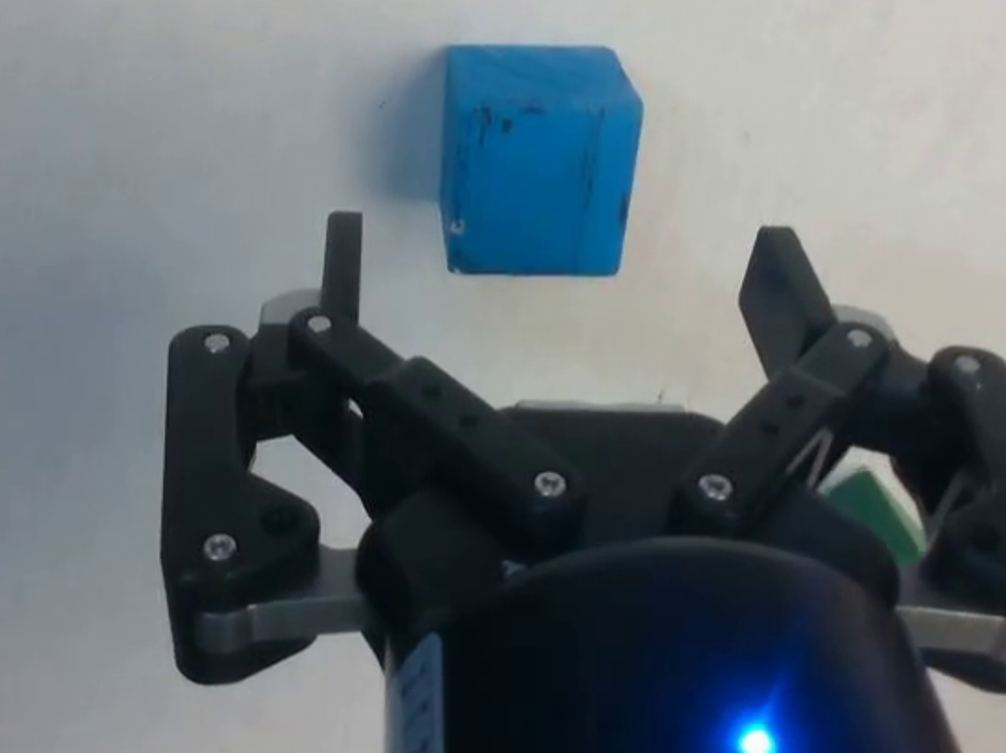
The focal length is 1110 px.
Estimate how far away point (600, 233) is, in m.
0.303
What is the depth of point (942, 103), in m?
0.344
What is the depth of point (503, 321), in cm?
37.9
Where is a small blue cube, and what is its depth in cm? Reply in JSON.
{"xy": [543, 121], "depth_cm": 28.6}
